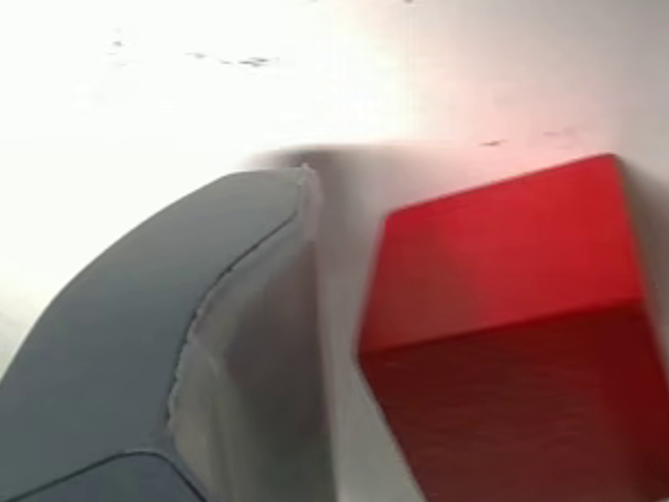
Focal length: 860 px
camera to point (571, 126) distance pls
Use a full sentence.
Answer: The distance from the camera to point (571, 126) is 140 mm.
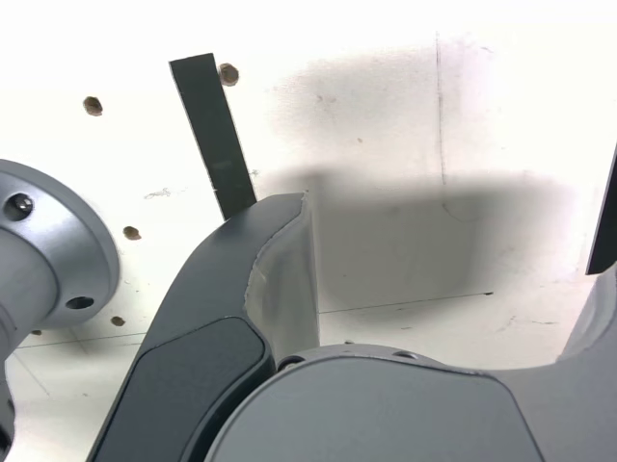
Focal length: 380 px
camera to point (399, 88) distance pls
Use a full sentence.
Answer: The distance from the camera to point (399, 88) is 161 mm.
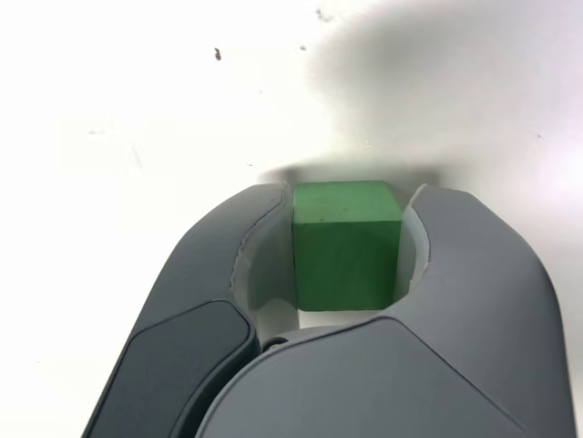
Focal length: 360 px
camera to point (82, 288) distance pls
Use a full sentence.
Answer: The distance from the camera to point (82, 288) is 194 mm.
